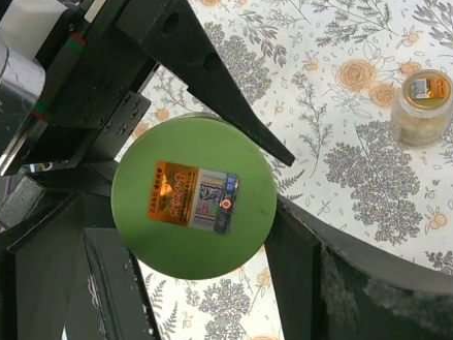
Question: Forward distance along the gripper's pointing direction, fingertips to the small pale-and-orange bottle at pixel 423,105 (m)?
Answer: 0.165 meters more.

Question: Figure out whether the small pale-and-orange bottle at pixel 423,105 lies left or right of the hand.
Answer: Right, no doubt.

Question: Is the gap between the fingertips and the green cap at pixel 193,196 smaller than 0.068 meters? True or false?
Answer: True

